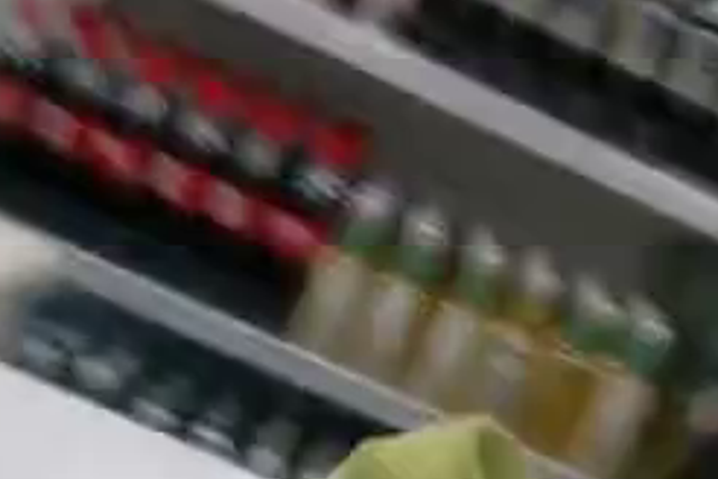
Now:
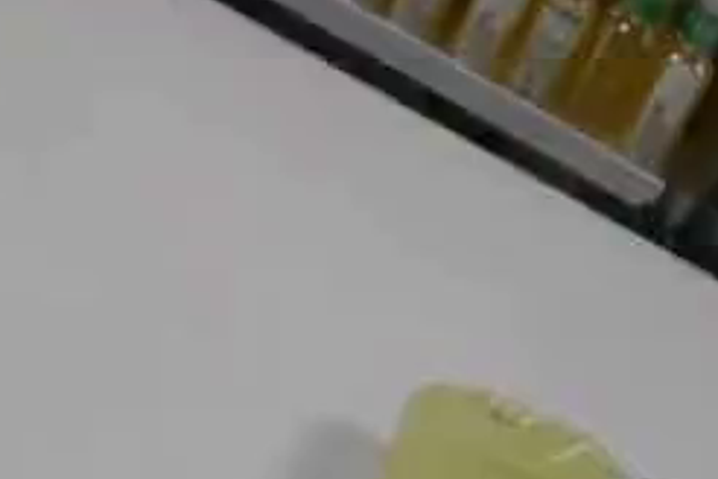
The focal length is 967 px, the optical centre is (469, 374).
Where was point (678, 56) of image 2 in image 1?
[621, 380]
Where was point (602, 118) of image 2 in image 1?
[553, 438]
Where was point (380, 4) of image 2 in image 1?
[344, 358]
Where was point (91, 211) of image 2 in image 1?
out of view
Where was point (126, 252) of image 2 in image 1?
out of view
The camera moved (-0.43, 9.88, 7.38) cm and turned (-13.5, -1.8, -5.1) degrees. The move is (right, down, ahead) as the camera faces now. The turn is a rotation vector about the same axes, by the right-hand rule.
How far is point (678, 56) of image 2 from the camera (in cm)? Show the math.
Match in image 1: (621, 380)
Lens distortion: small
Without the rotation = (621, 380) rotated by (13.5, 1.8, 5.1) degrees = (666, 163)
Shift in y = 163 - 56 = 107 px
Pixels from centre = 163 - 374 = -211 px
Depth = (focal length * move down - pixels from centre * move ahead) / shift = (967 * 9.88 - (-211) * 7.38) / 107 = (9553.96 - (-1557.18)) / 107 = 11111.14 / 107 = 103.8 cm
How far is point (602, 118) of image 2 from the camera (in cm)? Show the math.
Match in image 1: (553, 438)
Lens distortion: small
Without the rotation = (553, 438) rotated by (13.5, 1.8, 5.1) degrees = (589, 217)
Shift in y = 217 - 118 = 99 px
Pixels from centre = 217 - 374 = -157 px
Depth = (focal length * move down - pixels from centre * move ahead) / shift = (967 * 9.88 - (-157) * 7.38) / 99 = (9553.96 - (-1158.66)) / 99 = 10712.62 / 99 = 108.2 cm
